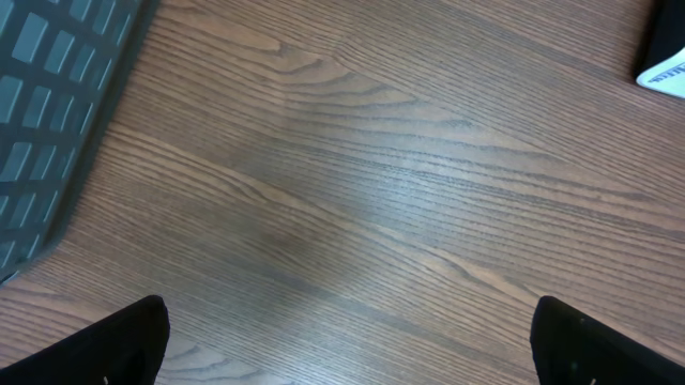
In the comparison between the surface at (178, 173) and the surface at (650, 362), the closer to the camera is the surface at (650, 362).
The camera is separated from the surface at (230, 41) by 30.9 centimeters.
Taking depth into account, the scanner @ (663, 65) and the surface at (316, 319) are 36.5 centimeters apart.
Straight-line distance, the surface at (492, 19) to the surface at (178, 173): 31.7 centimeters.
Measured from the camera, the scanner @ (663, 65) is 28.4 centimeters away.
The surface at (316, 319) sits 31.7 centimeters from the camera.
